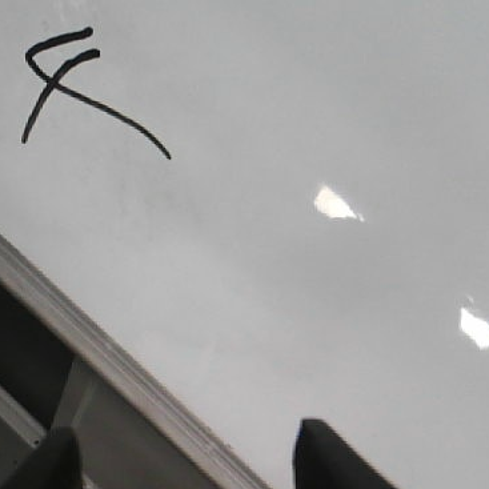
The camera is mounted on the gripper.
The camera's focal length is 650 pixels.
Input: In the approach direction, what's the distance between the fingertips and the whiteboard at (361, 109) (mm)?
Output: About 191 mm, forward only.
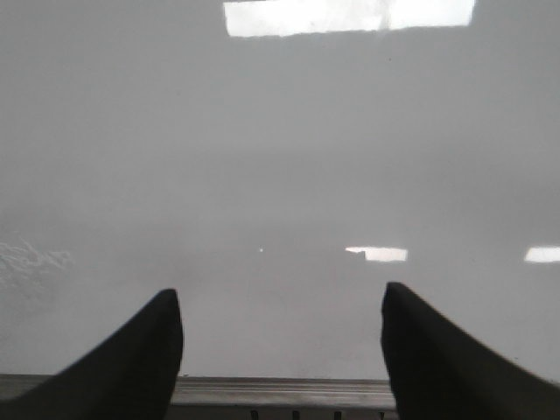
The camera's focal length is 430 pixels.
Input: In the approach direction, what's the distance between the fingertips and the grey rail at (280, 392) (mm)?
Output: About 136 mm, forward only.
